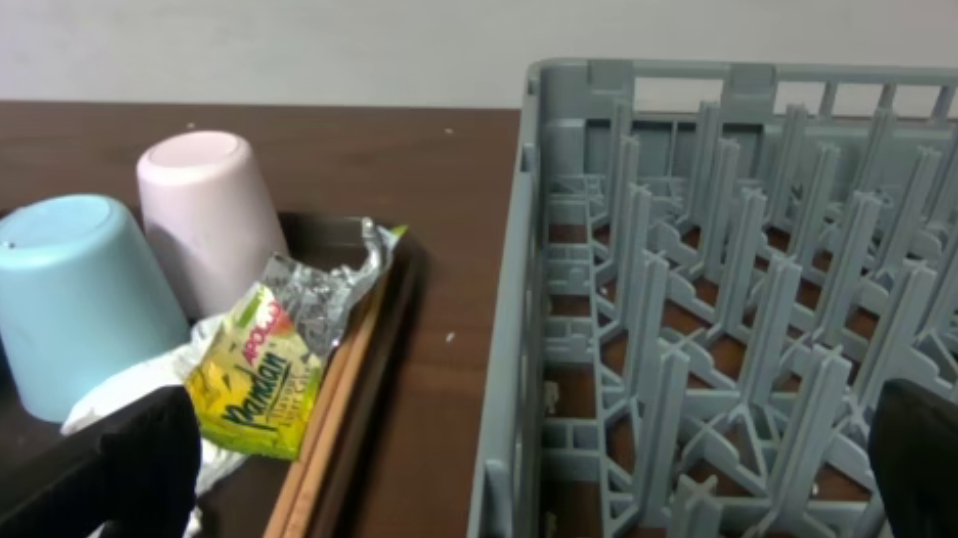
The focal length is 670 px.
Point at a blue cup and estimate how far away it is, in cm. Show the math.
Location: (86, 311)
Endpoints: (25, 208), (111, 376)
Apparent size = √((111 − 25)² + (376 − 208)²) = 189 px
Actual size ≈ 8.4 cm
Distance = focal length × actual size / apparent size = 670 × 8.4 / 189 = 29.8 cm
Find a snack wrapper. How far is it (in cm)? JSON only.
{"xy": [256, 377], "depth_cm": 29.9}
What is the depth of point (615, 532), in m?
0.240
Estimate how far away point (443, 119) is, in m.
0.593
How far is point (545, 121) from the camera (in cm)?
43.2
